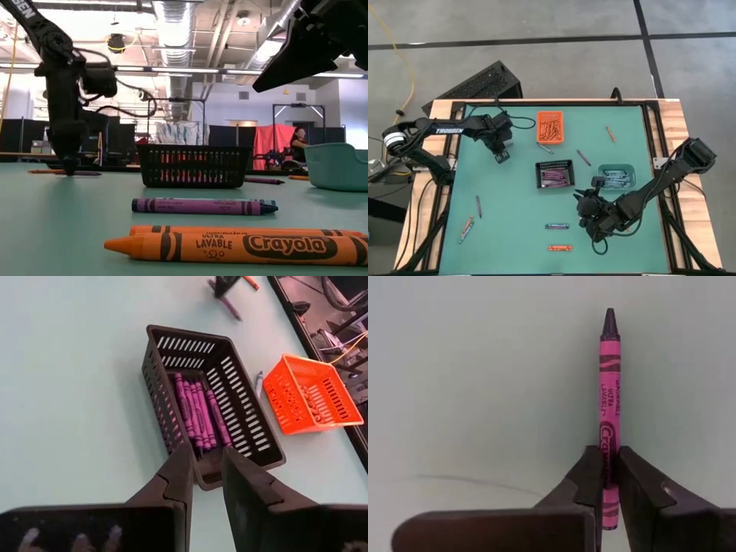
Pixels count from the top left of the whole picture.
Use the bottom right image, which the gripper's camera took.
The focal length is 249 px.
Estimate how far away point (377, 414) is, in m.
0.103
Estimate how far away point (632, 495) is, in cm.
7.7
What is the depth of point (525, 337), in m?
0.099
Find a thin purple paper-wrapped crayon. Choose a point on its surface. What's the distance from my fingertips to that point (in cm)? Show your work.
Where the fingertips would meet: at (610, 460), depth ~ 11.0 cm
Thin purple paper-wrapped crayon: at (609, 391), depth ~ 9.5 cm
Ahead = object depth - fingertip depth = 9.5 - 11.0 = -1.5 cm
Right of the fingertips ~ -0.1 cm
Down from the fingertips ~ -2.9 cm
Distance = sqrt(ahead**2 + right**2 + down**2) = sqrt((-1.5)**2 + (-0.1)**2 + (-2.9)**2) = 3.3 cm
